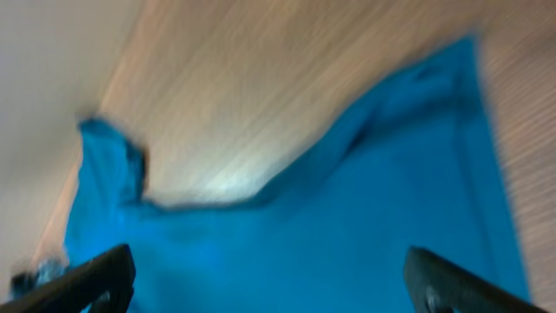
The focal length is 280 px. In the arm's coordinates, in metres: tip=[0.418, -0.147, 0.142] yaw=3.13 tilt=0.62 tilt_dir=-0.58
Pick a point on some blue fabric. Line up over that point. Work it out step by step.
Blue fabric: pixel (393, 186)
Where the gripper would land: (376, 181)
Offset right in the image ≈ 0.013 m
Offset up in the image ≈ -0.003 m
Image right, in the arm's axes = (cos(yaw), sin(yaw)) = (cos(3.13), sin(3.13)) = (-1.000, 0.012)
Image up, in the arm's axes = (-sin(yaw), cos(yaw)) = (-0.012, -1.000)
Move = offset right × image right + offset up × image up = 0.013 × (-1.000, 0.012) + (-0.003) × (-0.012, -1.000) = (-0.013, 0.003) m
New position = tip + move = (0.418, -0.147) + (-0.013, 0.003) = (0.405, -0.144) m
Length of the move = √((-0.013)² + 0.003²) = 0.013 m
Lined up before the move (within 0.02 m)? 0.013 < 0.02, so yes
